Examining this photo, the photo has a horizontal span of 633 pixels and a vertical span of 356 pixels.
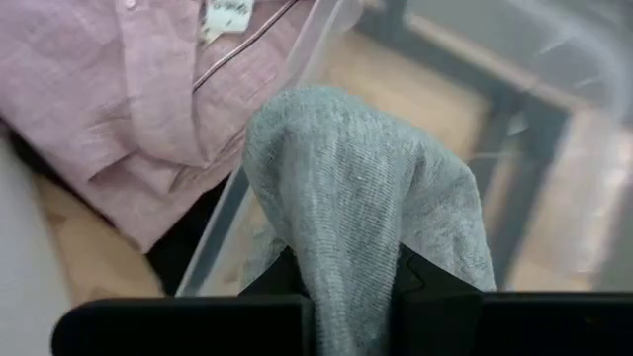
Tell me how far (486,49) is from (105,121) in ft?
1.180

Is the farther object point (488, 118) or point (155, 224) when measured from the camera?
point (488, 118)

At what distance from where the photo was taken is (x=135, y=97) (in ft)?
0.736

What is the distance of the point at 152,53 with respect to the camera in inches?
9.24

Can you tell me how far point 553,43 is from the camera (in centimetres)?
35.0

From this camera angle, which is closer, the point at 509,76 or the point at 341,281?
the point at 341,281

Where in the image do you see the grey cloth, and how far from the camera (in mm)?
(361, 199), 71 mm

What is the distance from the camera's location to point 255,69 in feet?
0.844

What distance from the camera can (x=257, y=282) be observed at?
0.064 m

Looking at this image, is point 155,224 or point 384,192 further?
point 155,224

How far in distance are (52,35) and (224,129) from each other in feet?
0.441

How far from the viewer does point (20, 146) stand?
0.253m

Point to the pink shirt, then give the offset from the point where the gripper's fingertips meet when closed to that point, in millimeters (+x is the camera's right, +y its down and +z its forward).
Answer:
[149,110], offset (-127, -66, 116)

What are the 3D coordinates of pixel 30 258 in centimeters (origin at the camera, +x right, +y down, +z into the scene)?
(-22.0, 6.3, 24.6)

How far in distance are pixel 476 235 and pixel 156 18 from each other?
260 mm

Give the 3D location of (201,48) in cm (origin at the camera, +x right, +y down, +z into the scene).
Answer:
(-8.8, -10.0, 24.9)

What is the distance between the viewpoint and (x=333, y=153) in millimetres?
74

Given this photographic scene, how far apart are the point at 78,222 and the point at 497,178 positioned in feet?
1.326

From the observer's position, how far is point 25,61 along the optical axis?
22.2cm
